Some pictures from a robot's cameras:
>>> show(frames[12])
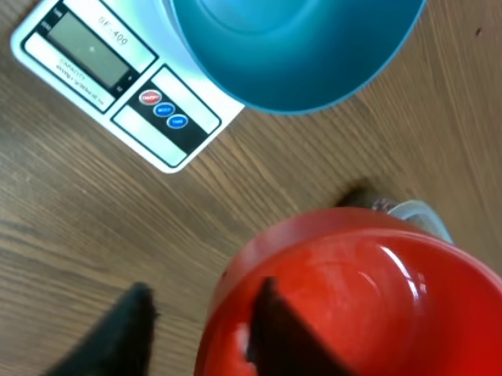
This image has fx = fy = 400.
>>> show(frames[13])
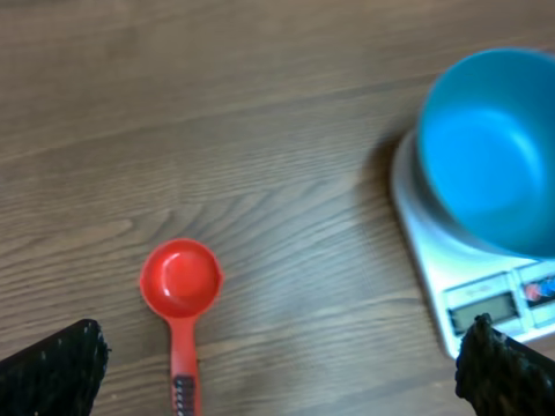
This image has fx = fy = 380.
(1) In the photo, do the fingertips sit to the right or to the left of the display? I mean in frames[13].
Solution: left
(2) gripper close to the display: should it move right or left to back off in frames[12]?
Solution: right
